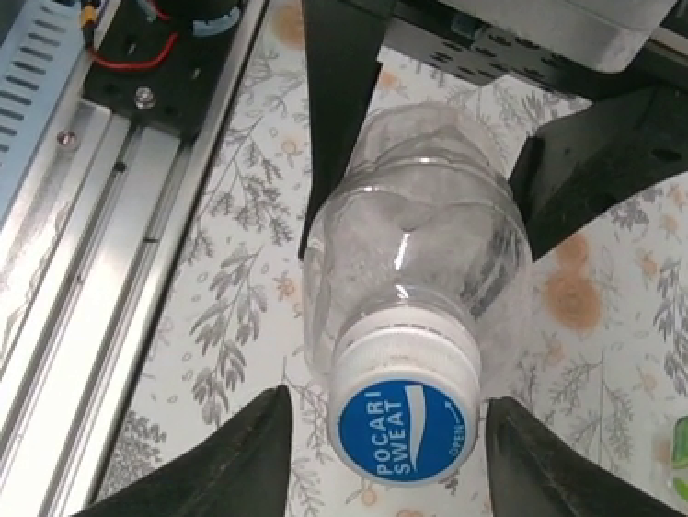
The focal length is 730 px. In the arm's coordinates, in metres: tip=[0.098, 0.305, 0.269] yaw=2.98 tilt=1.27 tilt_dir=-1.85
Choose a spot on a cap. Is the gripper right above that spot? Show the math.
Cap: pixel (409, 435)
Where the gripper would land: (388, 412)
Gap right in the picture ~ 0.001 m
Gap up in the picture ~ -0.006 m
Picture right, in the arm's axes = (cos(yaw), sin(yaw)) = (cos(2.98), sin(2.98)) = (-0.987, 0.161)
Picture up, in the arm's axes = (-sin(yaw), cos(yaw)) = (-0.161, -0.987)
Move = gap right * picture right + gap up * picture up = 0.001 * (-0.987, 0.161) + (-0.006) * (-0.161, -0.987) = (0.000, 0.006) m
Goal = tip + move = (0.098, 0.305) + (0.000, 0.006) = (0.098, 0.311) m
Distance to move = sqrt(0.000**2 + 0.006**2) = 0.006 m
Lined up (within 0.02 m)? 0.006 < 0.02, so yes
